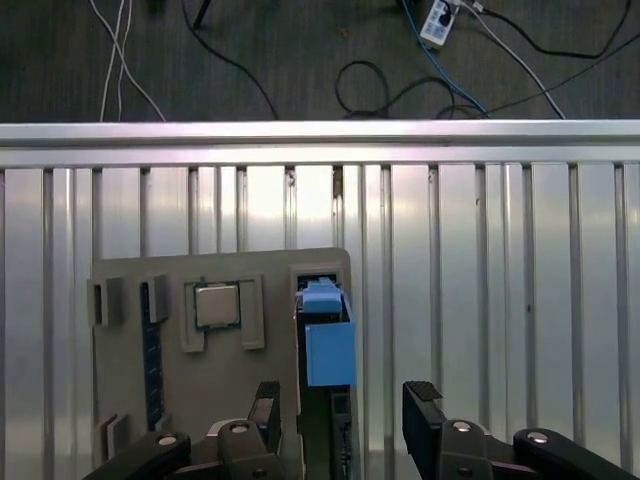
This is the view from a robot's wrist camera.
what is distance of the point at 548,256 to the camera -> about 334mm
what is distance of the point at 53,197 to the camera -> about 328mm
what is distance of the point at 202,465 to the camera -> about 107mm
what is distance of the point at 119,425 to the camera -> about 302mm
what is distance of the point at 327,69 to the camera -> about 1185mm
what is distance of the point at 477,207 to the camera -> about 338mm
